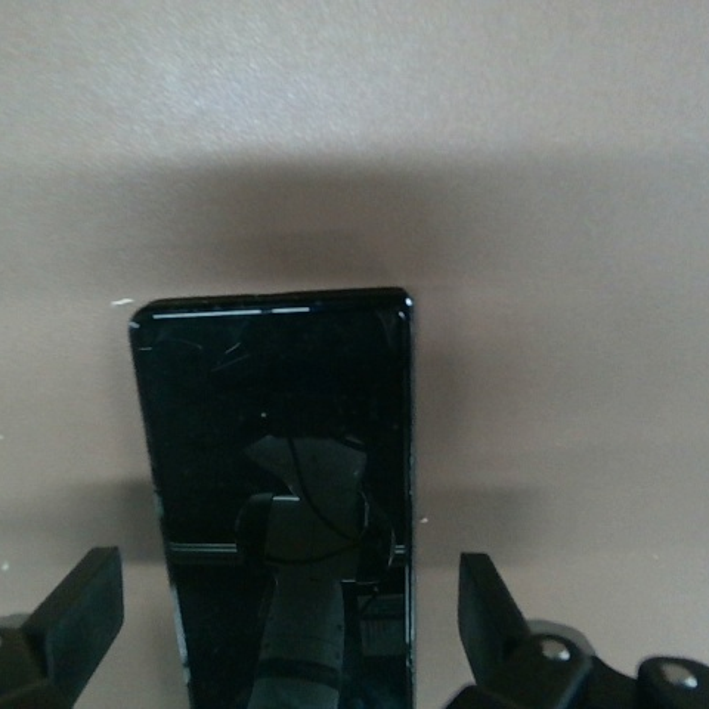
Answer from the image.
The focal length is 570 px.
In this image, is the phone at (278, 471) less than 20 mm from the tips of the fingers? no
